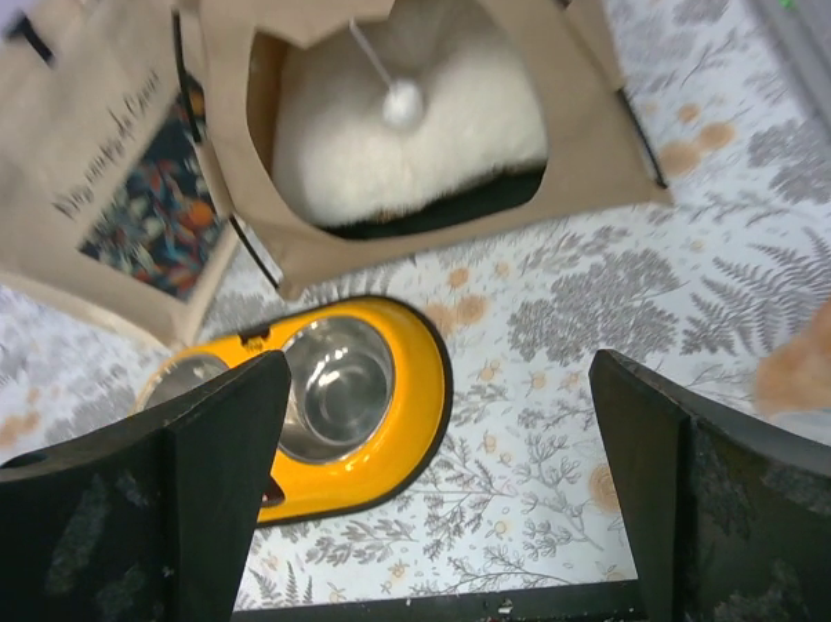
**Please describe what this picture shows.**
Between two dark gripper fingers, the picture shows a yellow double feeding dish with metal bowls and a tan pet tent holding a fluffy cushion, with a tan printed bag or panel beside it, all on a surface with a botanical pattern.

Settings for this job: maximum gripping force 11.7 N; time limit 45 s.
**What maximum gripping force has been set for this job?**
11.7 N

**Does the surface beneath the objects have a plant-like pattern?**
Yes, it does.

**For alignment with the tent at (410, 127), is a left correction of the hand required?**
Yes.

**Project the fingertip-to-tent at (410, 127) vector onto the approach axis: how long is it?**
361 mm.

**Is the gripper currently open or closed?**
The gripper is open.

